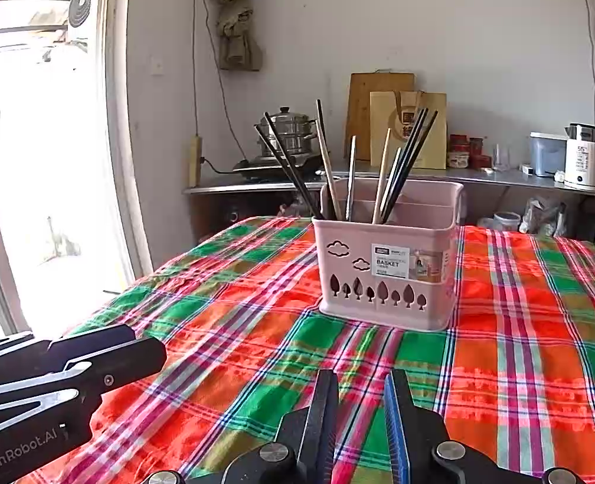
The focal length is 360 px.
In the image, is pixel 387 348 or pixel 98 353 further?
pixel 387 348

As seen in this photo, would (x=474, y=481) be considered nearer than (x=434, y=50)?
Yes

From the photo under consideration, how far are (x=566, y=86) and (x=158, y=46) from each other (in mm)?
1813

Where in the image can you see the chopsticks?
[395, 166]

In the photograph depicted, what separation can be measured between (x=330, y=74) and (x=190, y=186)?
870 millimetres

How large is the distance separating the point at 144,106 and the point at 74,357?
145.9cm

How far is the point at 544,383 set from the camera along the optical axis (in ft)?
0.78

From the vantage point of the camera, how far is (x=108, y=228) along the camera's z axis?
1.49 meters

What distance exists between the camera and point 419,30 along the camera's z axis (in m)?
1.45

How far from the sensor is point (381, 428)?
23.3cm

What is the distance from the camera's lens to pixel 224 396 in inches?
11.44

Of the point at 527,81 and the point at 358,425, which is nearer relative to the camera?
the point at 358,425

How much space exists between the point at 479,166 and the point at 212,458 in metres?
1.53

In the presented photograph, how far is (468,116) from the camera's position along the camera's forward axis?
1481 mm

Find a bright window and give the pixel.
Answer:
(25,129)

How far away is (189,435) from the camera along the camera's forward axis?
0.809 ft

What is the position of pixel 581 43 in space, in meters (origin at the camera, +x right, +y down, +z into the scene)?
(1.231, -1.000, 1.113)

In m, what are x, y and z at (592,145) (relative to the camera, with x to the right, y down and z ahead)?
(0.980, -0.381, 0.914)

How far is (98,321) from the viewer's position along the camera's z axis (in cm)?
43.7
